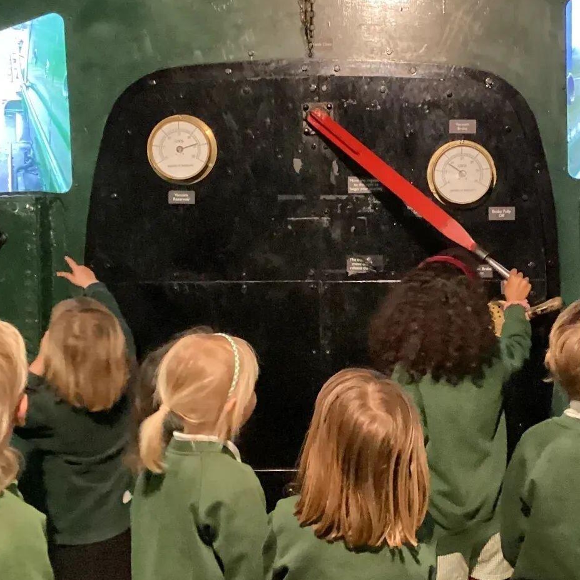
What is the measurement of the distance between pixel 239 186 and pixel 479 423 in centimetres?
141

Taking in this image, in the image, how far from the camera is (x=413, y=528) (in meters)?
1.54

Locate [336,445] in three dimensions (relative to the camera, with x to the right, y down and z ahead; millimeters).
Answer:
(90, 297, 1511)

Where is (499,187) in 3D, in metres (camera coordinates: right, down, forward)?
(0.83, -0.41, 3.08)

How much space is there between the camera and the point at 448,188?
3.05 meters

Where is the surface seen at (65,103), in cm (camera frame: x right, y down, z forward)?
(-100, -83, 342)

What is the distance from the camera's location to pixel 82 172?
10.7 ft

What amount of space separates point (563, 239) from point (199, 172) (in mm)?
1514

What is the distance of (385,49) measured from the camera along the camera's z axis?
10.4ft

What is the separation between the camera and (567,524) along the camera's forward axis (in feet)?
5.72

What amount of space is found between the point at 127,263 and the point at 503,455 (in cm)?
165

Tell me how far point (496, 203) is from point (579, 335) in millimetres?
1380

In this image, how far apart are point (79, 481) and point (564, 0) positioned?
8.59 ft

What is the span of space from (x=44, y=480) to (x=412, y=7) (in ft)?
7.51

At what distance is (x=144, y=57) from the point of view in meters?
3.24

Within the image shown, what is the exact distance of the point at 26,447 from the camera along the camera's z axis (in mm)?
2194

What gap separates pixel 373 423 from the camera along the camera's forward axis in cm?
149

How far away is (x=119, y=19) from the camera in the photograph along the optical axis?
324 cm
